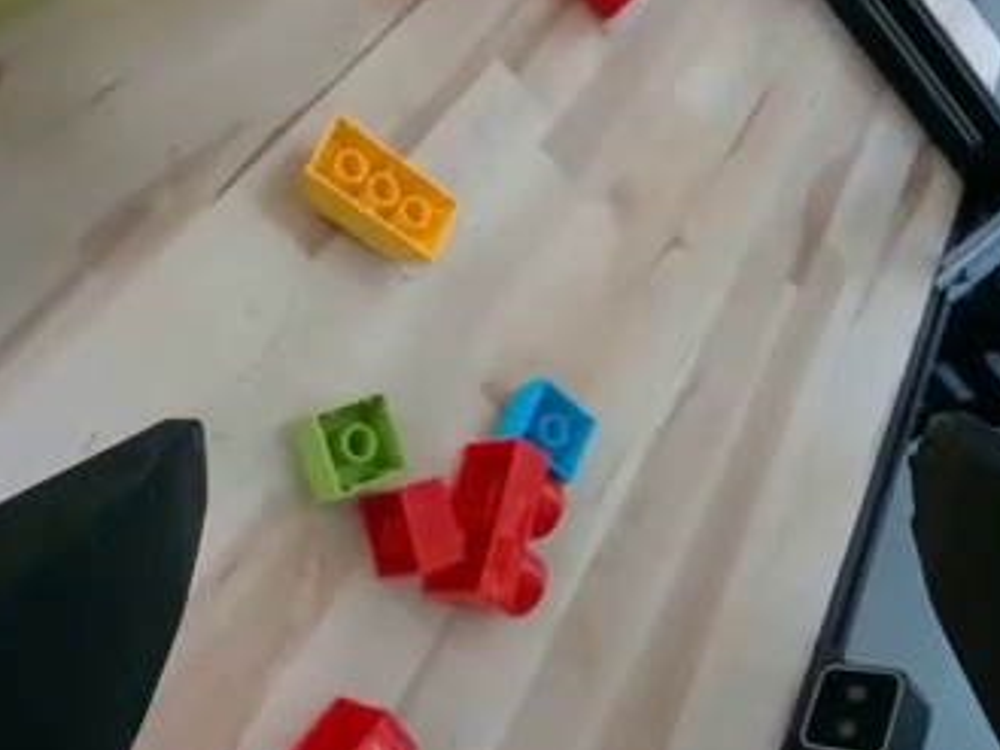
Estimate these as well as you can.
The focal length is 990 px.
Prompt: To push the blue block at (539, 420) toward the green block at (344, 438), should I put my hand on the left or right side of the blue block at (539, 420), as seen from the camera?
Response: right

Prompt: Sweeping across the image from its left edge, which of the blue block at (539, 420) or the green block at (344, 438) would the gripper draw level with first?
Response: the green block

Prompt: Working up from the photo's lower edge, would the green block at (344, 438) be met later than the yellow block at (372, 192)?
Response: no

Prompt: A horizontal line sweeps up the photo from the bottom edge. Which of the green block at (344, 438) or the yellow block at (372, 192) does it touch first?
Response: the green block

